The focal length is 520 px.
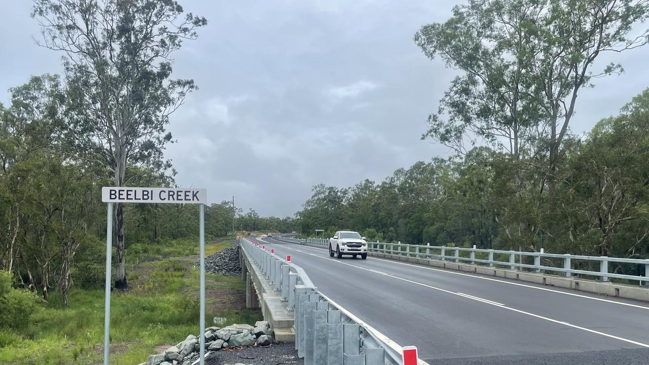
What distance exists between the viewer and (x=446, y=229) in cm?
7488

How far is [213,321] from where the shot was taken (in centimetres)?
2022

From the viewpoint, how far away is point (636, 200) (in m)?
26.4

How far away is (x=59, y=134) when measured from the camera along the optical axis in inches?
1363

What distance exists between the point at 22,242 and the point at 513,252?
25145mm

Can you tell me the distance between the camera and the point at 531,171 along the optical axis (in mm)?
32844

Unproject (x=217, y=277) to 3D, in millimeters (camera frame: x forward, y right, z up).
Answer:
(46281, -9628, -8490)

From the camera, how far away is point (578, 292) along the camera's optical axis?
16.3 metres

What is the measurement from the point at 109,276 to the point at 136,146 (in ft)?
110

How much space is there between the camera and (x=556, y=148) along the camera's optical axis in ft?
105

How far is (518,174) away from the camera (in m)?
31.8

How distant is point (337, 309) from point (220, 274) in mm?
45281

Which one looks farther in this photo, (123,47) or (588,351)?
(123,47)

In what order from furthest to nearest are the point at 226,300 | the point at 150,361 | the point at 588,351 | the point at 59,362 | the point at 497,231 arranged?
1. the point at 497,231
2. the point at 226,300
3. the point at 59,362
4. the point at 150,361
5. the point at 588,351

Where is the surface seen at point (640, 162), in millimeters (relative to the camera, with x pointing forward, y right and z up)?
(25984, 15936, 984)

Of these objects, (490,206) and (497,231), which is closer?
(490,206)

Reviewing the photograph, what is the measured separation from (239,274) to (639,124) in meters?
36.8

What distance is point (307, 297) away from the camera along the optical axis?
7957mm

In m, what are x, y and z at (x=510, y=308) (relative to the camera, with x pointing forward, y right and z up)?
(12.85, 4.65, -3.14)

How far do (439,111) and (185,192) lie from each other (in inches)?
1371

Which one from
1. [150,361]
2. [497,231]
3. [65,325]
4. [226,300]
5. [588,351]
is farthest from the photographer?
[497,231]

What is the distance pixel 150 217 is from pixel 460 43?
5821 centimetres

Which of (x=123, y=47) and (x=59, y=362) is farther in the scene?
(x=123, y=47)
